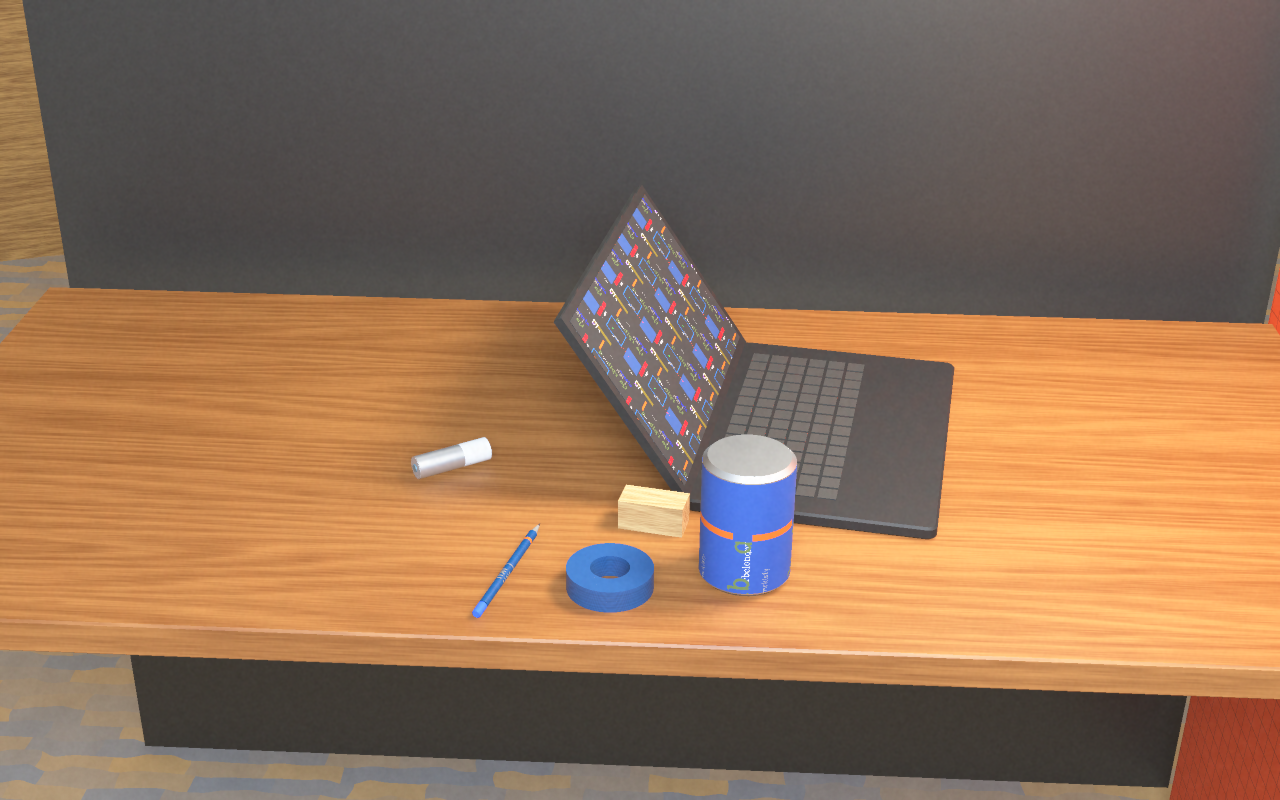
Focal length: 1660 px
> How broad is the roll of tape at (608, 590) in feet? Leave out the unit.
0.2
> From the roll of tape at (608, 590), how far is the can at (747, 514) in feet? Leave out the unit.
0.4
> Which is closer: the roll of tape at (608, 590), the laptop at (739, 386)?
roll of tape
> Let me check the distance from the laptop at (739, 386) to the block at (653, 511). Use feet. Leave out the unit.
0.9
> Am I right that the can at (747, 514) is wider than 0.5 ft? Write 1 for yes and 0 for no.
0
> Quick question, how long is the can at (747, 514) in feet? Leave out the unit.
0.4
